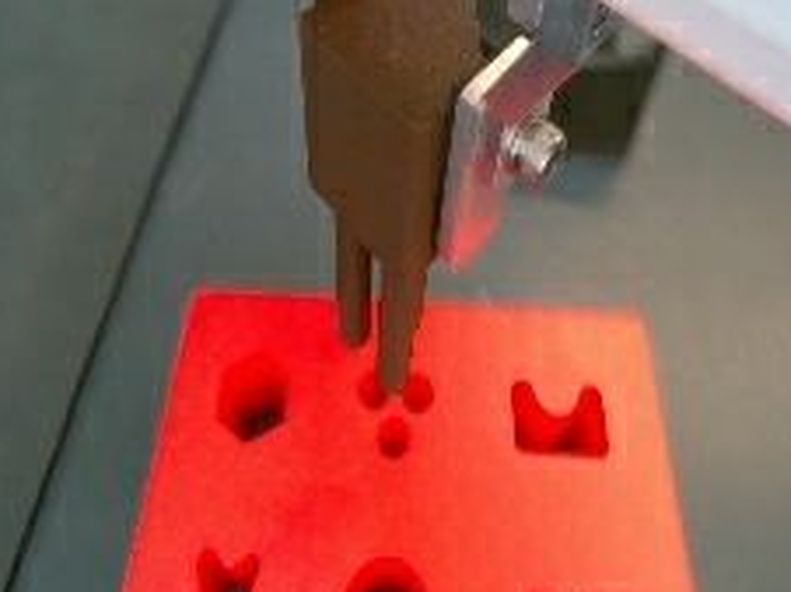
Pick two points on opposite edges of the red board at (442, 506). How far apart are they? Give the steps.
Physical size ≈ 22.9 cm
Opposite edges: (145, 506), (677, 506)
Size in pixels = 677 − 145 = 532 px
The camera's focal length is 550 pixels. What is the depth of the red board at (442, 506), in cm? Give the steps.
Distance from the camera = focal length × physical size / size in pixels = 550 × 22.9 / 532 = 23.7 cm
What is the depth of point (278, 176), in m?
0.388
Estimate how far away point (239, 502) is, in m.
0.238
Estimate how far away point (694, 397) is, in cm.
30.5
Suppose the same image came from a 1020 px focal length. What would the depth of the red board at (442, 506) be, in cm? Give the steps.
Distance from the camera = focal length × physical size / size in pixels = 1020 × 22.9 / 532 = 43.9 cm
